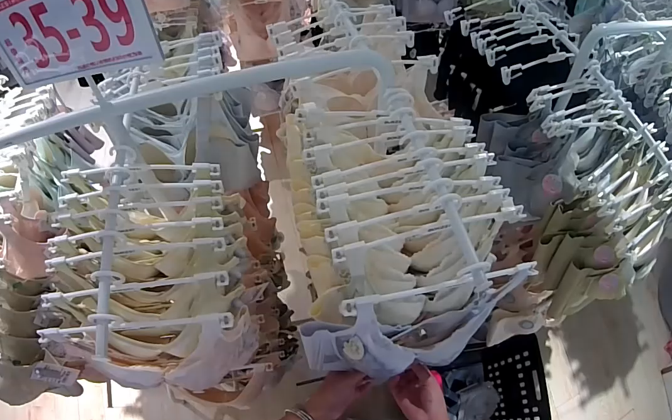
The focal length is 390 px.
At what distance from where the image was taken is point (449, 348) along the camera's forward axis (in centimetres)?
53.5

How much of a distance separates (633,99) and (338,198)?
0.758m

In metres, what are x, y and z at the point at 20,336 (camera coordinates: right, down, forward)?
(-0.528, 0.243, 0.477)

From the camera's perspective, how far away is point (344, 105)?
0.724 meters

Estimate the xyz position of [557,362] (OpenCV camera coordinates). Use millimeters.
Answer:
(1003, 696, 1427)

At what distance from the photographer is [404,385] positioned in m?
0.630

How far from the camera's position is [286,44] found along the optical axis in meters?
0.707

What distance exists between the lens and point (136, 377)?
45.3 cm

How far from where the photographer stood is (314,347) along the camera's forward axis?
0.554 m

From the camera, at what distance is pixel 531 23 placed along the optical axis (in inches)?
25.82

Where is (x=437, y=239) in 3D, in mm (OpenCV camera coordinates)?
(150, 45, 558)

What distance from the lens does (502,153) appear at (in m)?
0.673

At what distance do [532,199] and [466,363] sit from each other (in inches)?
38.92

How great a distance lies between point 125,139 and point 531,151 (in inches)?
26.52

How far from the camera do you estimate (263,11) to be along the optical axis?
1.397 metres
